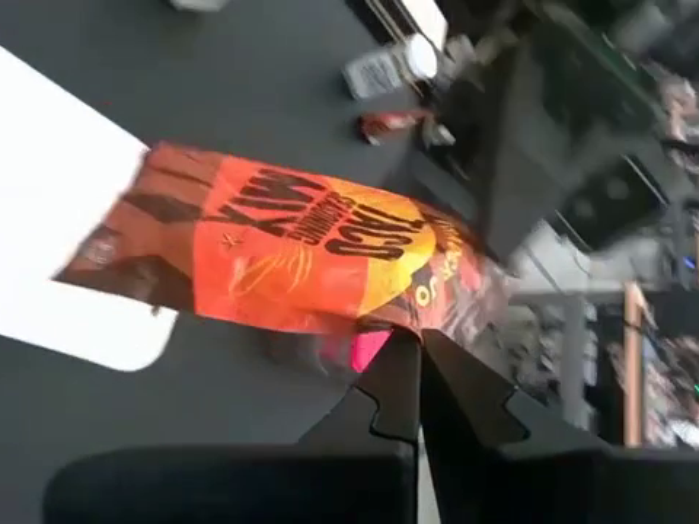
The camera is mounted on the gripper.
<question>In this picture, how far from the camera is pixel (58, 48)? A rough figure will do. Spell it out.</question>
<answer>Thirty-five centimetres</answer>
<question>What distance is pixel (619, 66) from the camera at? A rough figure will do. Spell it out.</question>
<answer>Fifteen centimetres</answer>
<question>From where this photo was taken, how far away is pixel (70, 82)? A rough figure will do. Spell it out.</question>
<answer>Thirty-six centimetres</answer>
